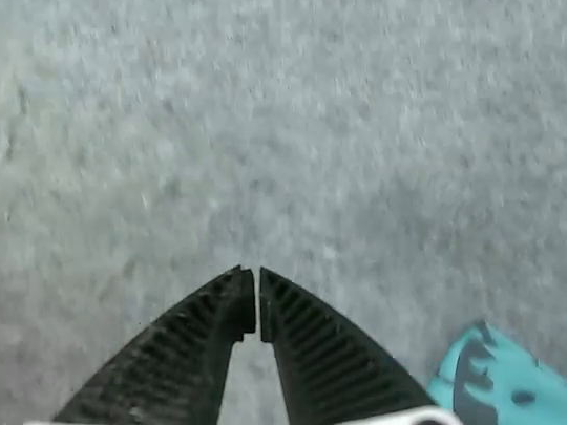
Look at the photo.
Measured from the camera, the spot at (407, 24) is 0.266 metres away.
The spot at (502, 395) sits 0.216 metres from the camera.
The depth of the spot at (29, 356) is 0.226 metres.
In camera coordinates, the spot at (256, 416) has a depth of 0.224 metres.
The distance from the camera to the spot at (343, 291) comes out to 0.237 metres.
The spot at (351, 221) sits 0.242 metres from the camera.
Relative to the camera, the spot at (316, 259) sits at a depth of 0.239 metres.
